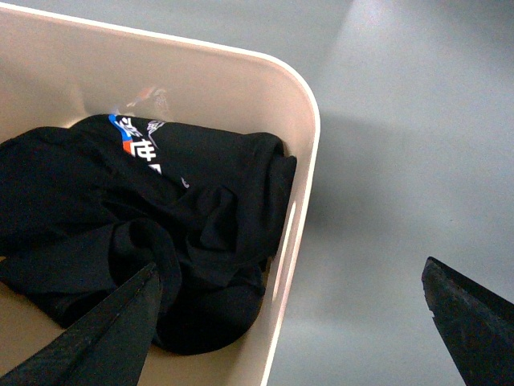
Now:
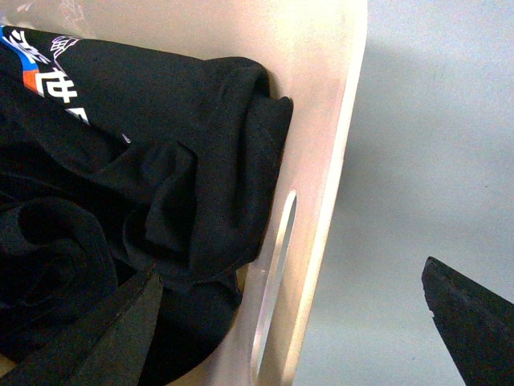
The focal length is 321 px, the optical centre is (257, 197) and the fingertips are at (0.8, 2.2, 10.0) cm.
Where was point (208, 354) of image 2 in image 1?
[241, 334]
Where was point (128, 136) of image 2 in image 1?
[188, 182]
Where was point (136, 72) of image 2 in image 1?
[200, 142]
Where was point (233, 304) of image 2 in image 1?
[259, 294]
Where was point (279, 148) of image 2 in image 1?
[290, 186]
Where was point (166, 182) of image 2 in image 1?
[215, 211]
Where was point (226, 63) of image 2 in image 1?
[257, 136]
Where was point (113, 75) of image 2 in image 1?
[185, 144]
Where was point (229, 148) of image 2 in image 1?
[259, 187]
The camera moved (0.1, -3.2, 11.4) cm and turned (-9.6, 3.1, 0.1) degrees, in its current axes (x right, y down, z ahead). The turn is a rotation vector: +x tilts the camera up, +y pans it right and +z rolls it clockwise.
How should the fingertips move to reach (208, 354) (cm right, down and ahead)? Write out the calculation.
Same point in image 1: (241, 334)
Lens distortion: small
Without the rotation = (241, 334) rotated by (9.6, -3.1, -0.1) degrees = (225, 275)
Shift in y = 275 - 354 = -79 px
Pixels from centre = 275 - 197 = 78 px
Depth = (focal length · move down - pixels from centre · move ahead) / shift = (321 · (-3.2) - 78 · 11.4) / (-79) = (-1027.2 - 889.2) / (-79) = -1916.4 / (-79) = 24.3 cm
Right of the camera = (x - centre x) · depth / focal length = (208 - 257) · 24.3 / 321 = -3.7 cm
Down from the camera = (y - centre y) · depth / focal length = (354 - 197) · 24.3 / 321 = 11.9 cm
From the fingertips = (right, down, depth) - fingertips = (-3.7, 11.9, 24.3) - (0.8, 2.2, 10.0) = (-4.5, 9.7, 14.3) cm
Between the fingers? no
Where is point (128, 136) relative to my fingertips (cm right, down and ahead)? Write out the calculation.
Same point in image 1: (188, 182)
Lens distortion: small
Without the rotation = (188, 182) rotated by (9.6, -3.1, -0.1) degrees = (168, 127)
Shift in x = 168 - 128 = 40 px
Pixels from centre = 168 - 257 = -89 px
Depth = (focal length · move right - pixels from centre · move ahead) / shift = (321 · 0.1 - (-89) · 11.4) / 40 = (32.1 - (-1014.6)) / 40 = 1046.7 / 40 = 26.2 cm
Right of the camera = (x - centre x) · depth / focal length = (128 - 257) · 26.2 / 321 = -10.5 cm
Down from the camera = (y - centre y) · depth / focal length = (136 - 197) · 26.2 / 321 = -5.0 cm
From the fingertips = (right, down, depth) - fingertips = (-10.5, -5.0, 26.2) - (0.8, 2.2, 10.0) = (-11.3, -7.2, 16.2) cm
Between the fingers? no
